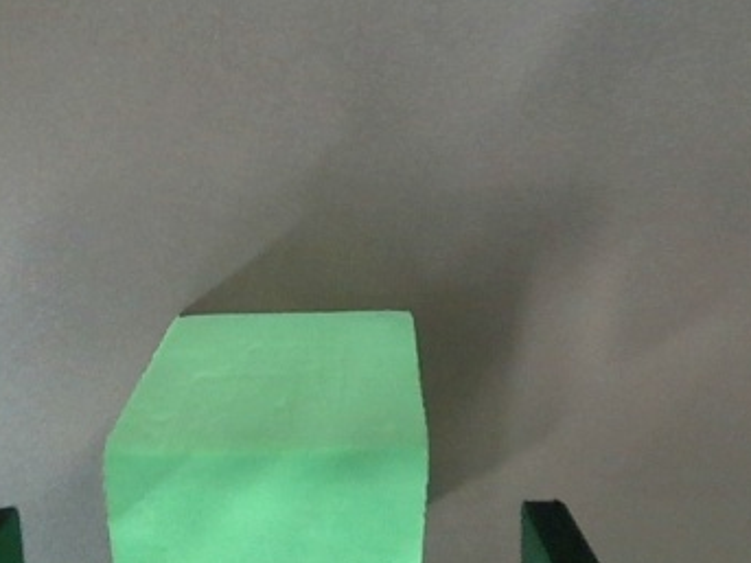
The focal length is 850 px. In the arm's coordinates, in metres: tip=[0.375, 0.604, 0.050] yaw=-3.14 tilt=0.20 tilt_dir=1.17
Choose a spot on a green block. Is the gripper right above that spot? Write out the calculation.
Green block: at (266, 498)
Where the gripper would land: (275, 515)
Error right in the image: about 0.000 m
Error up in the image: about 0.014 m
Image right, in the arm's axes = (cos(yaw), sin(yaw)) = (cos(-3.14), sin(-3.14)) = (-1.000, -0.002)
Image up, in the arm's axes = (-sin(yaw), cos(yaw)) = (0.002, -1.000)
Move = error right * image right + error up * image up = 0.000 * (-1.000, -0.002) + 0.014 * (0.002, -1.000) = (0.000, -0.014) m
Target = tip + move = (0.375, 0.604) + (0.000, -0.014) = (0.375, 0.590) m
Distance to move = sqrt(0.000^2 + (-0.014)^2) = 0.014 m
Lined up (within 0.02 m)? 0.014 < 0.02, so yes
